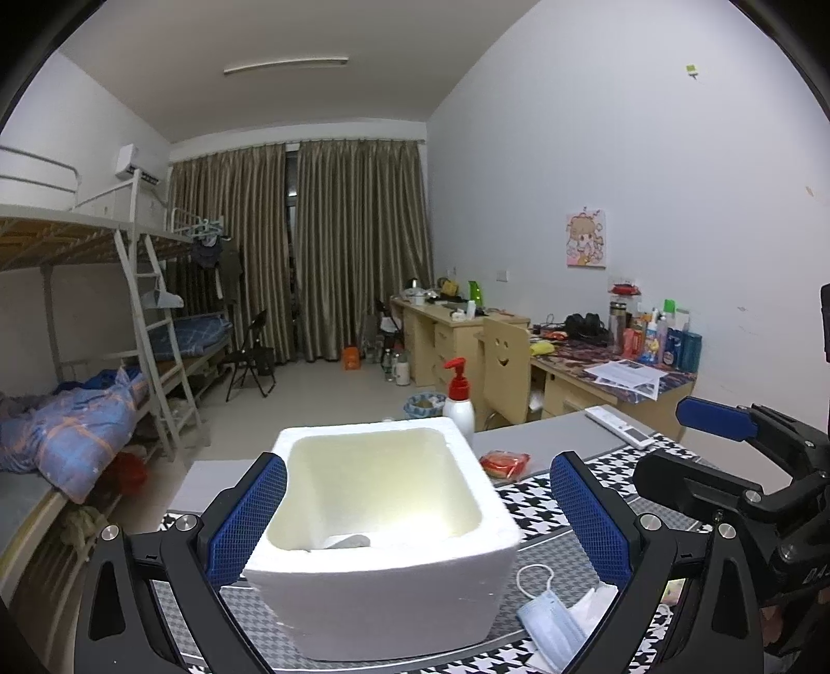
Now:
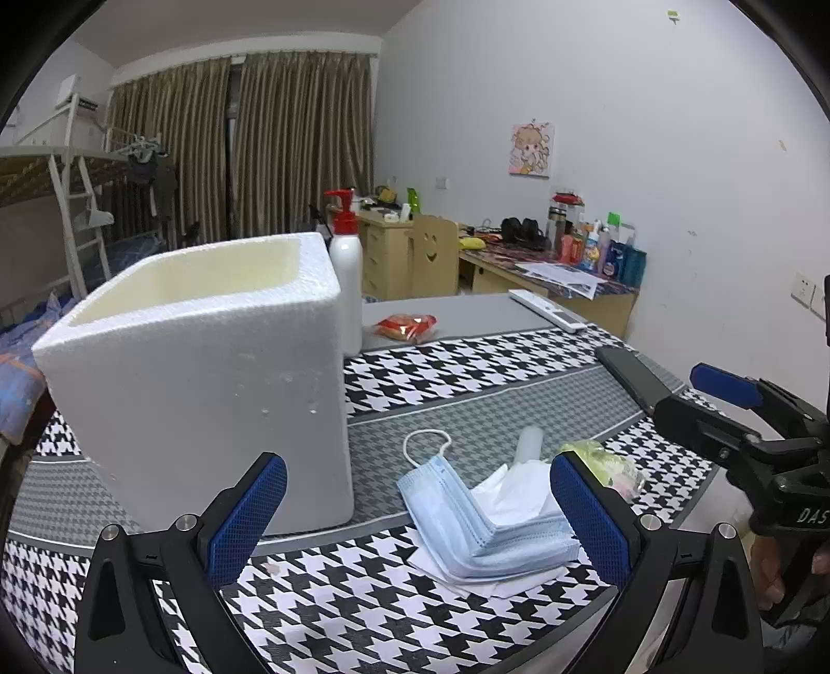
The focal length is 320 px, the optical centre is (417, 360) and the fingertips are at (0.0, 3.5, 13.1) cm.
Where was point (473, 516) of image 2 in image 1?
[576, 632]
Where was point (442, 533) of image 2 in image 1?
[553, 644]
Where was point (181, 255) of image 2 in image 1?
[324, 437]
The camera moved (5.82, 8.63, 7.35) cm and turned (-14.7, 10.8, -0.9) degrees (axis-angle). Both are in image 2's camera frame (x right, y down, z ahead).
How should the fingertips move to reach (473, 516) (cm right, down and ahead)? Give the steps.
In image 1: (576, 632)
Lens distortion: too large to triangulate
Depth by eye ≈ 16.1 cm
Right of the camera ≈ 3.1 cm
Down from the camera ≈ 8.6 cm
From the fingertips = (right, down, depth) − fingertips = (3.1, 8.6, 16.1) − (0.0, 3.5, 13.1) = (3.1, 5.1, 3.0) cm
Between the fingers? no
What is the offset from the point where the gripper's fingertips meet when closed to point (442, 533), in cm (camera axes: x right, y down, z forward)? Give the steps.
In image 1: (553, 644)
Lens distortion: too large to triangulate
Depth by eye ≈ 16.8 cm
Right of the camera ≈ 1.4 cm
Down from the camera ≈ 10.2 cm
From the fingertips = (right, down, depth) − fingertips = (1.4, 10.2, 16.8) − (0.0, 3.5, 13.1) = (1.4, 6.7, 3.7) cm
Between the fingers? no
